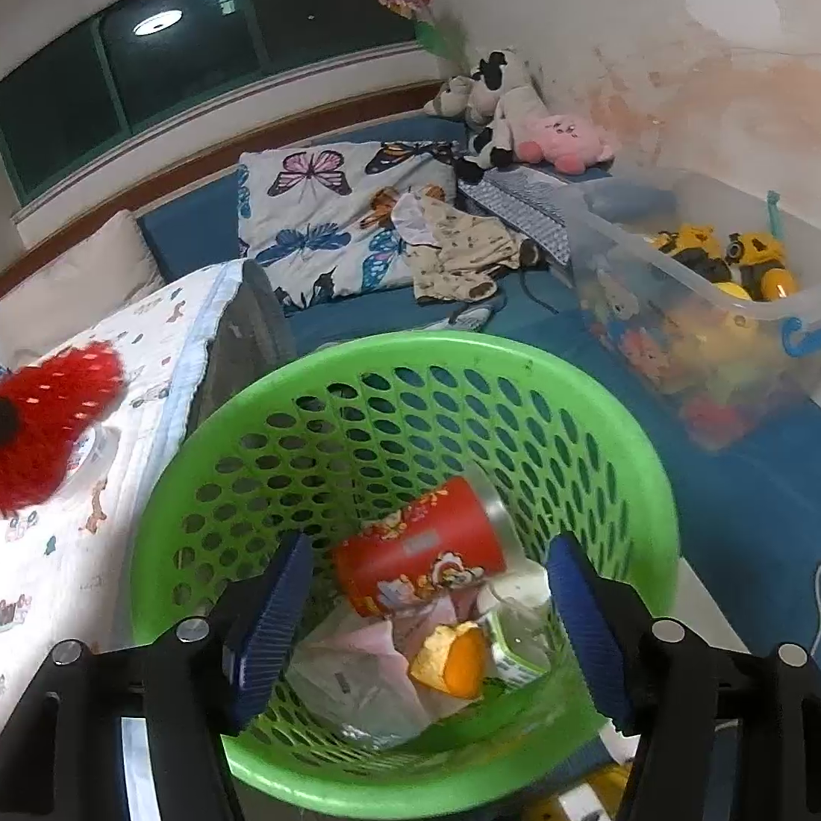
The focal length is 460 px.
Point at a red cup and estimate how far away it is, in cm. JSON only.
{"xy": [452, 537], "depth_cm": 28.4}
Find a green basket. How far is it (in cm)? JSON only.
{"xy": [369, 422], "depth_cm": 33.0}
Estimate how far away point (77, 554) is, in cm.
22.9
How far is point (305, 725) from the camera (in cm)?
21.7
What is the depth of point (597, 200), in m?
0.67
